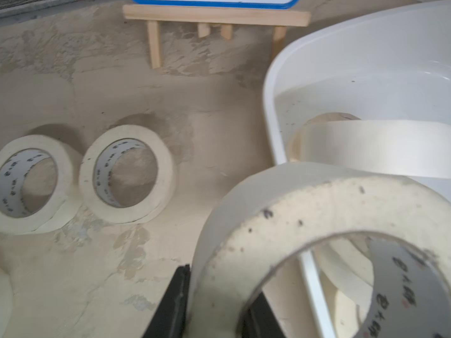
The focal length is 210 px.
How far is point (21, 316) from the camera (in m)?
0.255
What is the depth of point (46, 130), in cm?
31.2
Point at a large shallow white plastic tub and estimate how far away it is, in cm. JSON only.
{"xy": [424, 62], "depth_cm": 28.8}
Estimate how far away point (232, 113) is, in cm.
30.6
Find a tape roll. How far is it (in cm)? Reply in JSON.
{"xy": [129, 136], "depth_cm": 26.8}
